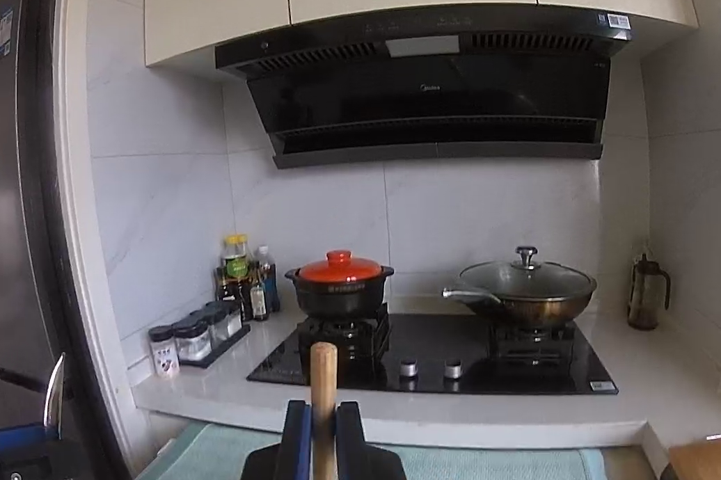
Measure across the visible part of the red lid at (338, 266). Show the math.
Actual size ≈ 17.7 cm
Opposite edges: (305, 266), (381, 266)
Size in pixels = 381 - 305 = 76 px
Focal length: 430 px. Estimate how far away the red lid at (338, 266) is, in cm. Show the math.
Depth = focal length * actual size / size in pixels = 430 * 17.7 / 76 = 100.1 cm
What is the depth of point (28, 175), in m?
0.735
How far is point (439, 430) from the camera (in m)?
0.677
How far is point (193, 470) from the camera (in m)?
0.688
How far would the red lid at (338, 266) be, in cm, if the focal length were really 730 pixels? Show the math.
Depth = focal length * actual size / size in pixels = 730 * 17.7 / 76 = 170.0 cm
